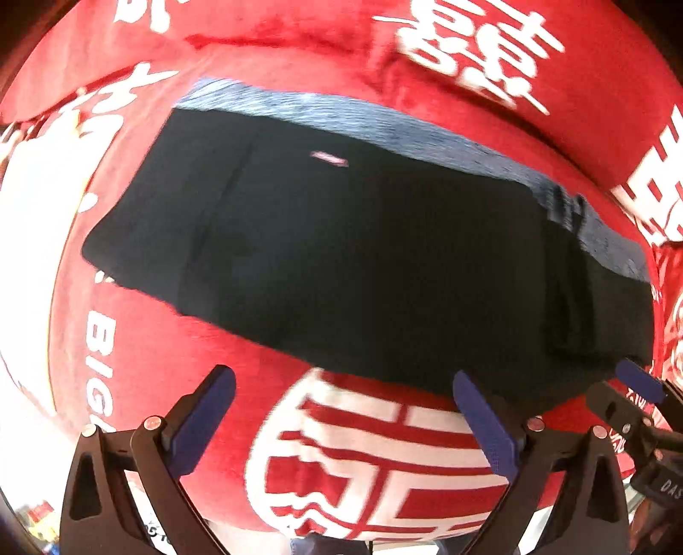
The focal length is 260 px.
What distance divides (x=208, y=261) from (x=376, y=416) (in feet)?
0.49

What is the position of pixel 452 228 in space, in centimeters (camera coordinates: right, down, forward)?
(7.9, -4.5, 17.6)

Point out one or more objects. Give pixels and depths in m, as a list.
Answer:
- pants [363, 265]: 0.166 m

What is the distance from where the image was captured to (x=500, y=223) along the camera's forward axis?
6.73 inches

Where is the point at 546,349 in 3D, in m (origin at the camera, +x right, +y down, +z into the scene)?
(0.166, 0.048, 0.164)

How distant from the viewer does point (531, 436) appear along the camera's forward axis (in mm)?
55

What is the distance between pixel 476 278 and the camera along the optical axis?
0.17 m

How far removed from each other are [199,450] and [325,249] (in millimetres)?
130

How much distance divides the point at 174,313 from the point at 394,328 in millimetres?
153

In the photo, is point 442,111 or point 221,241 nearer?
point 221,241

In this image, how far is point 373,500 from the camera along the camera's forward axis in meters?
0.16

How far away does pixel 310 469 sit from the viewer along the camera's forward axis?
164mm

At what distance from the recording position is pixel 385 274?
0.549ft

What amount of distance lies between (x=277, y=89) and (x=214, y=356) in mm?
241

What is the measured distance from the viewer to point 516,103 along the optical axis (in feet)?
0.57

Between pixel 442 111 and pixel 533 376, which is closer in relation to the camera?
pixel 533 376

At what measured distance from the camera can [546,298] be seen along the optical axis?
16.9 centimetres
